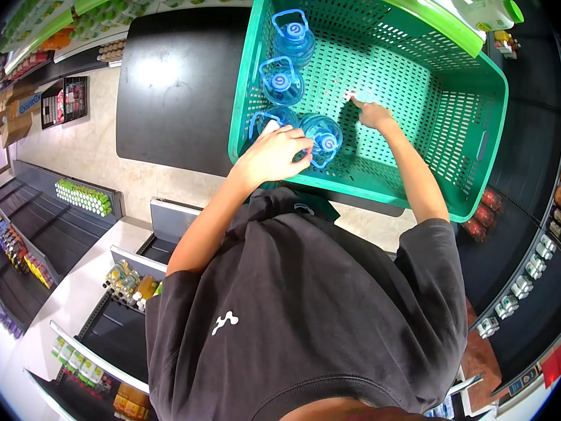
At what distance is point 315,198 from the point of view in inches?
26.67

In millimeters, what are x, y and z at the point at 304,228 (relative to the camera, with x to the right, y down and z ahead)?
(43, 33, 388)

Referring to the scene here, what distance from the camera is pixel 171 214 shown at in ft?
4.663

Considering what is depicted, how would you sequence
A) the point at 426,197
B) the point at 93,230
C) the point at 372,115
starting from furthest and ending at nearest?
the point at 93,230, the point at 372,115, the point at 426,197

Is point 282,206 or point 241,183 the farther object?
point 282,206

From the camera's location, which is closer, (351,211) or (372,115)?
(372,115)

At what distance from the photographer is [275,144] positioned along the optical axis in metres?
0.348

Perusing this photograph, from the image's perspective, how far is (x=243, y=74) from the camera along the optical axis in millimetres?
306

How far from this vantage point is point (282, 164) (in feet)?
1.181

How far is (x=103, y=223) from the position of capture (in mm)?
1491

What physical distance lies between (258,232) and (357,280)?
0.183 meters

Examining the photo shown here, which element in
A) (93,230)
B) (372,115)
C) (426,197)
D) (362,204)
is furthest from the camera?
(93,230)

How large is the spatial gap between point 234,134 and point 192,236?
194mm

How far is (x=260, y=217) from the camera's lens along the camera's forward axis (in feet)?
1.615

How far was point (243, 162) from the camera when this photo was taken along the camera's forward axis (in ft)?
1.144

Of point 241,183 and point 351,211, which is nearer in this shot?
point 241,183

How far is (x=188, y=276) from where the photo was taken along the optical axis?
12.78 inches

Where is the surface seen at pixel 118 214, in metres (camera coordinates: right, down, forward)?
(-1.493, 0.038, 1.584)

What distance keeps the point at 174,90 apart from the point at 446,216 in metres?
0.828

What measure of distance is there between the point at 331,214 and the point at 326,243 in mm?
279

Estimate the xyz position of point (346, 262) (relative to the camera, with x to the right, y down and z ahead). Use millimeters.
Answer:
(95, 75, 292)

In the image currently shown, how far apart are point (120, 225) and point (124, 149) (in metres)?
1.191

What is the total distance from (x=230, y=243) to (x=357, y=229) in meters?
1.435
